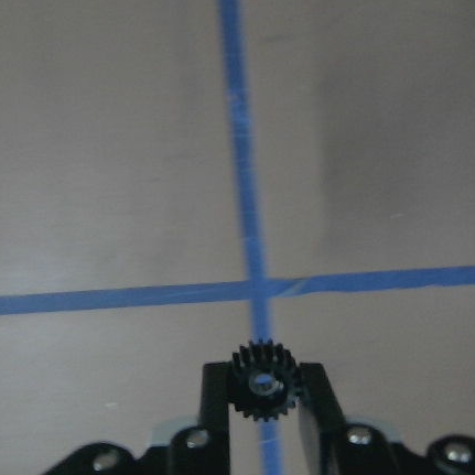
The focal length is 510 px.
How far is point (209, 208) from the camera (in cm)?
25.0
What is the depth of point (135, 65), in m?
0.238
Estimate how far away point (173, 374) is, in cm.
26.6
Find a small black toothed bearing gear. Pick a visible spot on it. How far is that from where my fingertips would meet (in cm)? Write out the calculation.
Where the fingertips would meet: pixel (262, 395), depth ~ 16.0 cm
Small black toothed bearing gear: pixel (265, 381), depth ~ 14.8 cm
Forward = object depth - fingertip depth = 14.8 - 16.0 = -1.2 cm
Right of the fingertips ~ 0.0 cm
Down from the fingertips ~ -0.8 cm
Straight-line distance = sqrt(forward**2 + right**2 + down**2) = sqrt((-1.2)**2 + 0.0**2 + (-0.8)**2) = 1.4 cm
